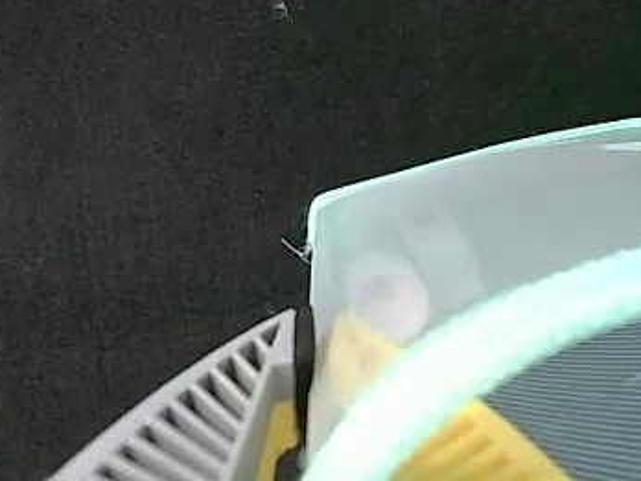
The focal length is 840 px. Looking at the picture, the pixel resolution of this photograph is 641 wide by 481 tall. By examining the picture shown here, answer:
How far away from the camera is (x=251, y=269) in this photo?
257 millimetres

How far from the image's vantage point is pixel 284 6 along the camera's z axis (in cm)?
26.8

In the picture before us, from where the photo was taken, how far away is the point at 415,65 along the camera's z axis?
26.1cm

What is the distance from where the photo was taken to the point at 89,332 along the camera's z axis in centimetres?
25.9

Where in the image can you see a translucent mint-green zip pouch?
(553, 218)

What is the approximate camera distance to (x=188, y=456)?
0.327ft

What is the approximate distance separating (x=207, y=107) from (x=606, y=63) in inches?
4.95

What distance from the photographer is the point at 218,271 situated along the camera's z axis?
0.846 feet

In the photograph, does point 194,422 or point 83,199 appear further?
point 83,199

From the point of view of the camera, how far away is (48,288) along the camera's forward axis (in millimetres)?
263

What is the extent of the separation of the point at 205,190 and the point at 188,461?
170mm

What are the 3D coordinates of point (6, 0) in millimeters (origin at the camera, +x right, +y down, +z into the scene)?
(-104, -79, 278)

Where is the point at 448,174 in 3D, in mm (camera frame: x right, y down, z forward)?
(37, -19, 242)

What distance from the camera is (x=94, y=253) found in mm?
263

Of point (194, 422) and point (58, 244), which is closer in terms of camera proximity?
point (194, 422)

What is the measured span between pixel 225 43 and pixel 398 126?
0.204 feet

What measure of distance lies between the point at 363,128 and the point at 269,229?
43mm
